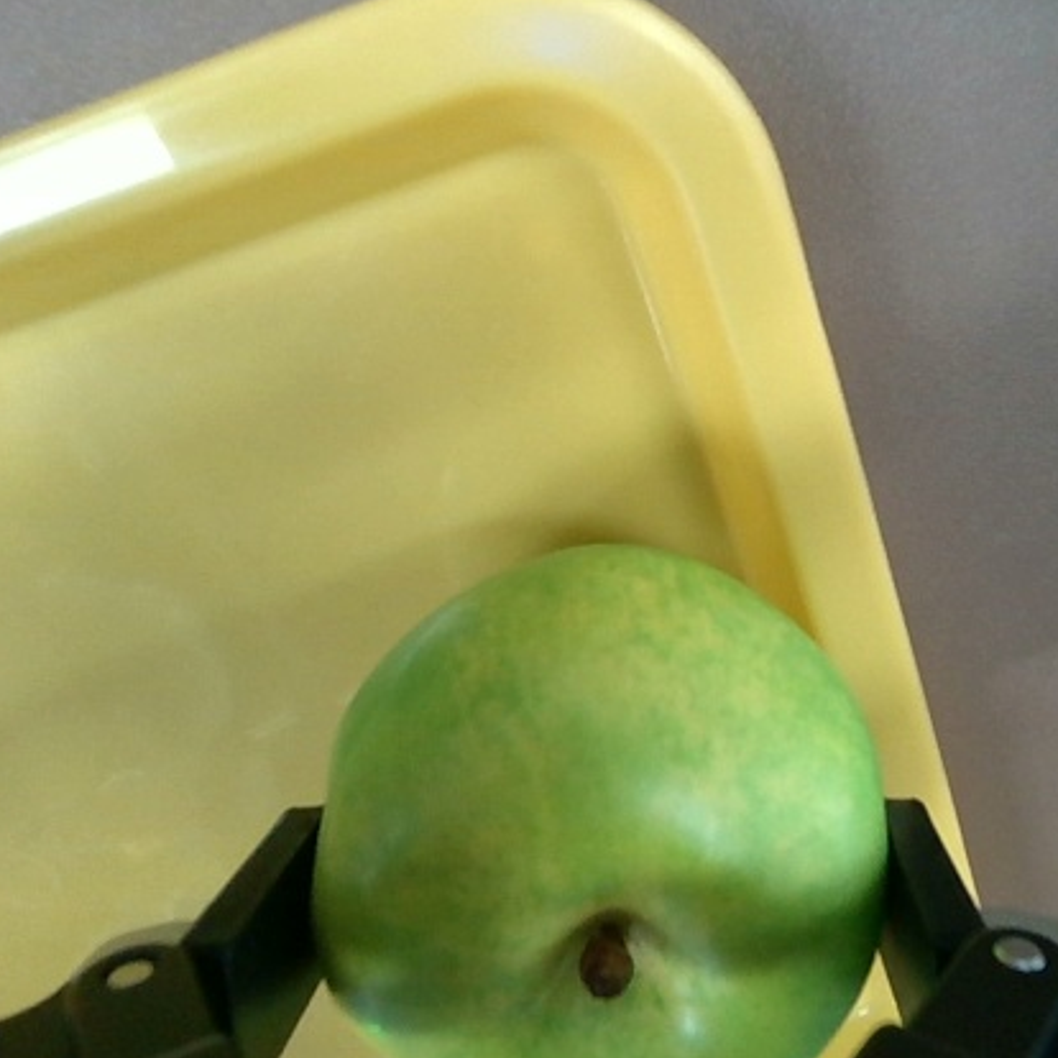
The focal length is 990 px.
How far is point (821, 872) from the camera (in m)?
0.120
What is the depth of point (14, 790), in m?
0.206
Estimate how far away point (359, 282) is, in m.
0.163
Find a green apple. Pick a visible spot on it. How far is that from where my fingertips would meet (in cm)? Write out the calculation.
Where the fingertips would meet: at (605, 829), depth ~ 16.4 cm
Green apple: at (604, 834), depth ~ 11.3 cm
Ahead = object depth - fingertip depth = 11.3 - 16.4 = -5.1 cm
Right of the fingertips ~ 0.3 cm
Down from the fingertips ~ -1.8 cm
Straight-line distance = sqrt(ahead**2 + right**2 + down**2) = sqrt((-5.1)**2 + 0.3**2 + (-1.8)**2) = 5.4 cm
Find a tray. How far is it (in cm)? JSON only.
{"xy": [412, 297], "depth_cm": 16.4}
